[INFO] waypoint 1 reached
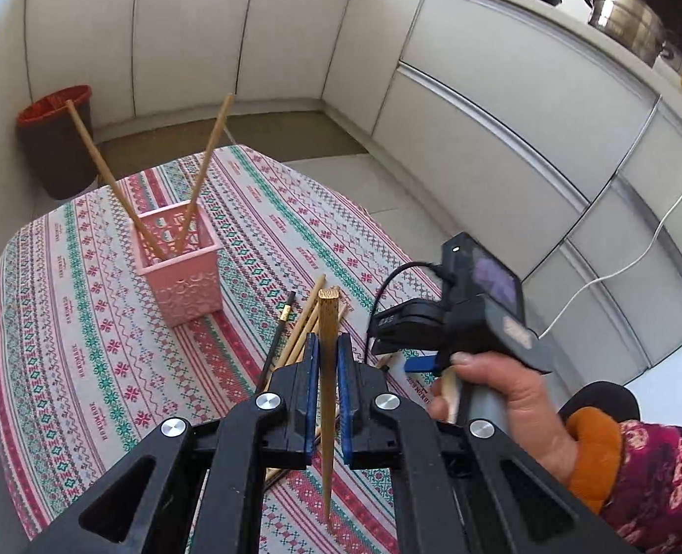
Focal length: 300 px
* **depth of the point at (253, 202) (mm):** 435
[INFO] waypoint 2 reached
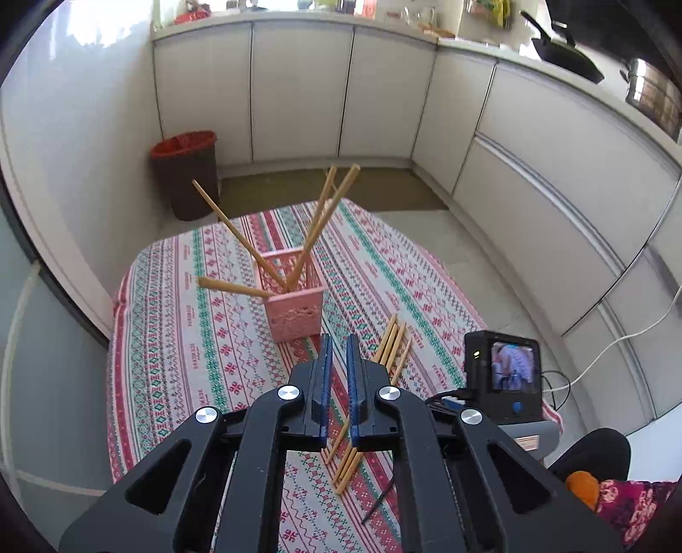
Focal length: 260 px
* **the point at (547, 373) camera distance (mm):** 619
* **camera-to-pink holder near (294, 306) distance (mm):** 298
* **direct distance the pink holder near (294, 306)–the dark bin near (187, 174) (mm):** 771
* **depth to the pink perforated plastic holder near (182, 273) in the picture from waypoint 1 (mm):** 238
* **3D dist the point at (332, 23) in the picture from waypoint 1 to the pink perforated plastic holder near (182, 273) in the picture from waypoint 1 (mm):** 1225
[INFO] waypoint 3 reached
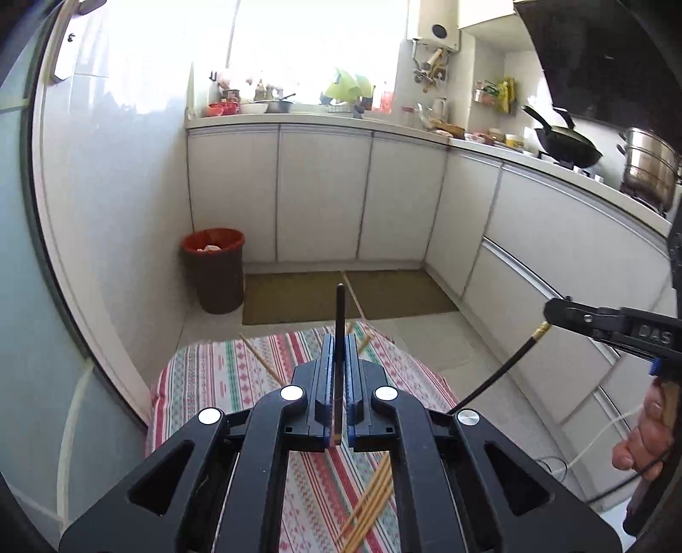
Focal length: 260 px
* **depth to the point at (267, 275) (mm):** 1305
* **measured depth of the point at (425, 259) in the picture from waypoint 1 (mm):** 866
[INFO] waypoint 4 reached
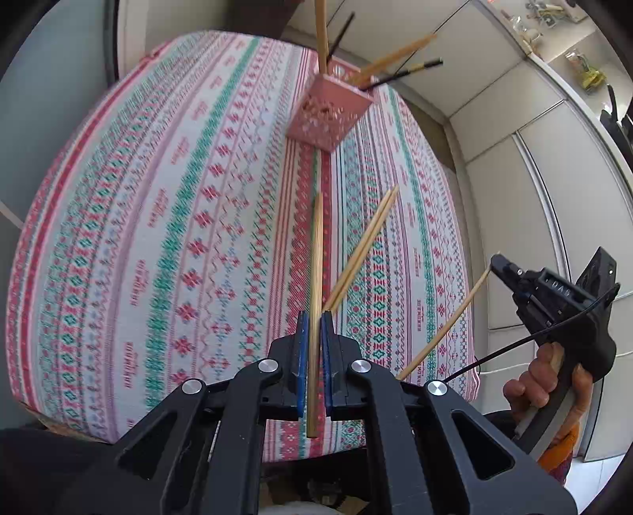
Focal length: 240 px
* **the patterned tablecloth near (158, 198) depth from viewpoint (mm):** 197
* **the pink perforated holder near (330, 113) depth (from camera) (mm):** 241
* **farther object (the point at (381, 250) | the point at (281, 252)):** point at (381, 250)
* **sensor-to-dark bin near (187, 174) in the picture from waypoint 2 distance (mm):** 752
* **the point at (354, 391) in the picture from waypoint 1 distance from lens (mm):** 84
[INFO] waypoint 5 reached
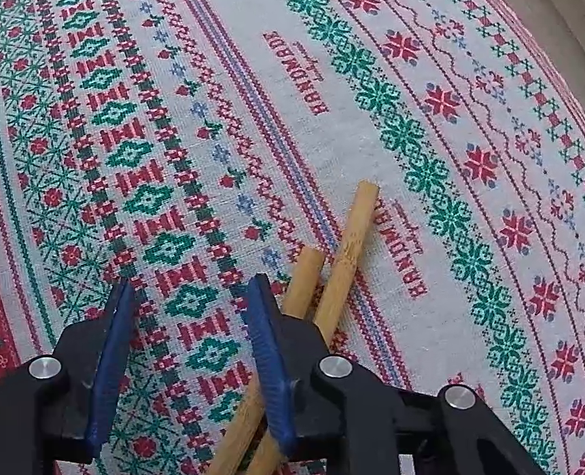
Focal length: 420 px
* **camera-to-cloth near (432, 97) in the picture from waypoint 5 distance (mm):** 154
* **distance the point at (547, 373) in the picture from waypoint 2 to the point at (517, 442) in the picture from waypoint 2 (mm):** 762
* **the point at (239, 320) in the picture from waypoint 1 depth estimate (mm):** 319
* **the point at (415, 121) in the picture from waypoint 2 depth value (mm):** 1107
